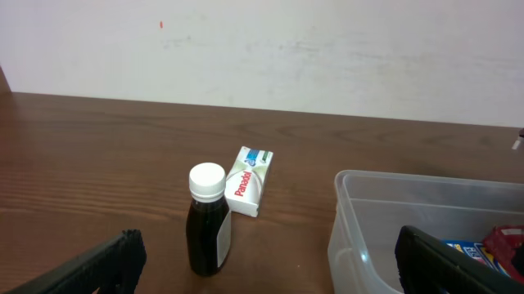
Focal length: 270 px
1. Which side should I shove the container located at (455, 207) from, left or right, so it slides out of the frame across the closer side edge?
left
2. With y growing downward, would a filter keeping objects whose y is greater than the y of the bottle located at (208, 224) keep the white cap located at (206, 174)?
no
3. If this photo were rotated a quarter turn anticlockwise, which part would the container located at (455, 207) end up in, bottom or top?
top
